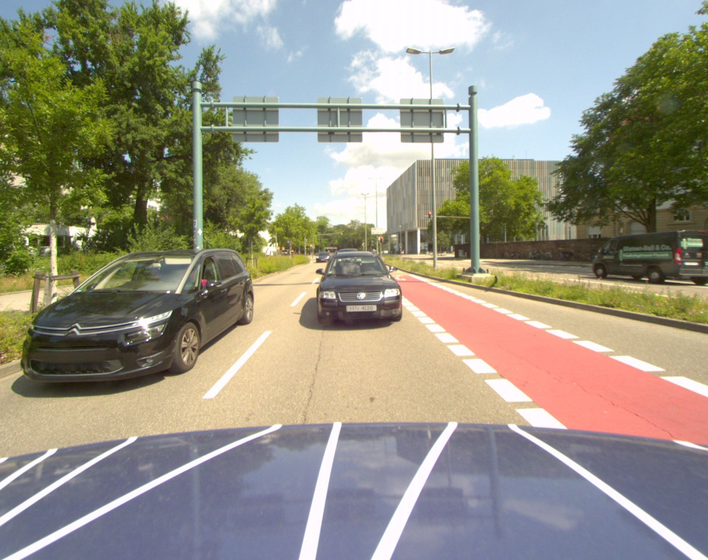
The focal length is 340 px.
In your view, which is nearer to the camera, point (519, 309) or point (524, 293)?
point (519, 309)

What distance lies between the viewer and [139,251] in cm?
1929

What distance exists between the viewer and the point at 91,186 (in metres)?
6.46

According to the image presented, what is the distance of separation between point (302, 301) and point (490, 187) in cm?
4500

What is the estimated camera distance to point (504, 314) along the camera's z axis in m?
8.16

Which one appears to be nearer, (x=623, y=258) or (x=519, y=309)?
(x=519, y=309)

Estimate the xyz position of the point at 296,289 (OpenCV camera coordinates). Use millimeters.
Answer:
(-2521, 377, 14400)

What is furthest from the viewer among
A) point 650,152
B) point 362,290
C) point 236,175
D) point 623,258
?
point 236,175

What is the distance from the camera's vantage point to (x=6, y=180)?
18.8ft

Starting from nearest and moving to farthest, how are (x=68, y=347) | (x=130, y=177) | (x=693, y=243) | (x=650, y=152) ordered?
(x=68, y=347) → (x=693, y=243) → (x=130, y=177) → (x=650, y=152)

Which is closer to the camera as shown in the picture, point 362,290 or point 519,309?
point 362,290

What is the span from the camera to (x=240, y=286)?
22.7 feet

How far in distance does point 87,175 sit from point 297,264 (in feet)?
87.1

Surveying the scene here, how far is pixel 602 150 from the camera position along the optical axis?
93.1 feet

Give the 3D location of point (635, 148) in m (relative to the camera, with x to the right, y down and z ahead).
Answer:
(19.63, -9.29, 24.30)

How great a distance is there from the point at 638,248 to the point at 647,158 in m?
12.5

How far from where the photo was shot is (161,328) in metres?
3.97

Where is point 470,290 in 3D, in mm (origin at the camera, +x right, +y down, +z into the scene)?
(4019, 331, 12312)

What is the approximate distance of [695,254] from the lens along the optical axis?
44.0 ft

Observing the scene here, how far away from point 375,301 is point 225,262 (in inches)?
117

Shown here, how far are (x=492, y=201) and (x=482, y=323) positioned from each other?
4870 cm

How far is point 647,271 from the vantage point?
15375 mm

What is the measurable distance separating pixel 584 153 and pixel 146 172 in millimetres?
35393
